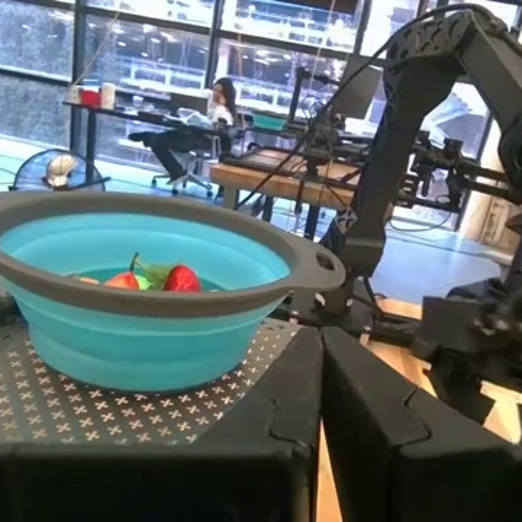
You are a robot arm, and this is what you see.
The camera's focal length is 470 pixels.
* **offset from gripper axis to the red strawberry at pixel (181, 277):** left: 7.8 cm, then down: 6.0 cm
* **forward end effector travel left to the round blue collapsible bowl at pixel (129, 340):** 10.8 cm
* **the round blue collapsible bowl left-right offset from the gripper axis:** left: 8.6 cm
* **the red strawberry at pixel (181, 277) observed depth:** 31.5 cm
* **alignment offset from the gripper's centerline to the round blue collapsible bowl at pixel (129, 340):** left: 8.6 cm, then down: 5.8 cm
